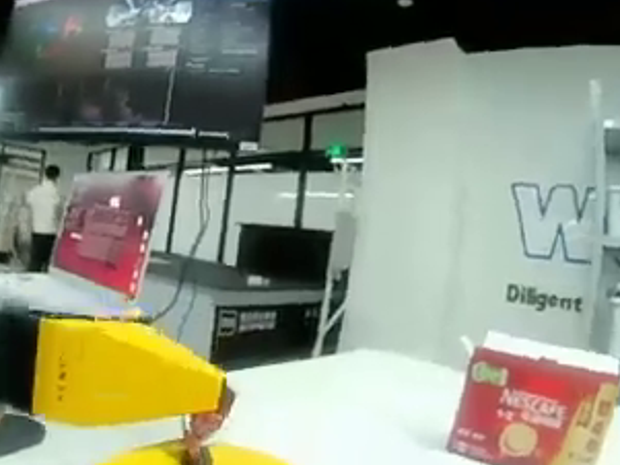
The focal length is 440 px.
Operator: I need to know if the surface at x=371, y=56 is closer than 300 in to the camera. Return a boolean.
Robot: True
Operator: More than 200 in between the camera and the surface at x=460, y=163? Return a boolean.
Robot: False
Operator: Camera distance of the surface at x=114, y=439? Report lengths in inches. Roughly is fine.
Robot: 18
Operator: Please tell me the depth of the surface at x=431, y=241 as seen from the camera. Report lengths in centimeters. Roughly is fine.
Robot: 275
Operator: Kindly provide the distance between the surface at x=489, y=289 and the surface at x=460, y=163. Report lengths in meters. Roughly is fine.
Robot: 0.81
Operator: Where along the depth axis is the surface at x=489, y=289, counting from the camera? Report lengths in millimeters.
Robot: 2666
